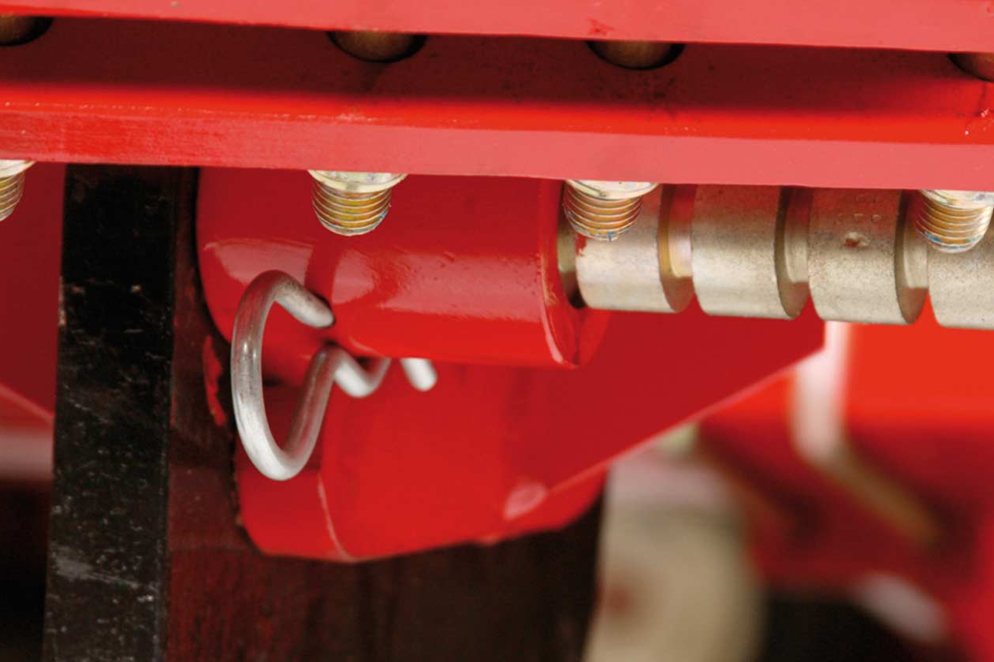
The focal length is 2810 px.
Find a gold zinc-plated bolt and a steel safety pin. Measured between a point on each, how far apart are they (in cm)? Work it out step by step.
Gold zinc-plated bolt: at (603, 206), depth ≈ 46.8 cm
Steel safety pin: at (314, 376), depth ≈ 51.3 cm
Offset in the image plane ≈ 6.0 cm
Depth offset = 51.3 - 46.8 = 4.5 cm
Straight-line distance = √(offset in the image plane² + depth offset²) = √(6.0² + 4.5²) = 7.5 cm
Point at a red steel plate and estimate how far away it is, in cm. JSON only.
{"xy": [484, 113], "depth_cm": 43.9}
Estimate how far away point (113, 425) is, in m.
0.502
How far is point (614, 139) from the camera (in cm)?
43.6
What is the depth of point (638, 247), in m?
0.500
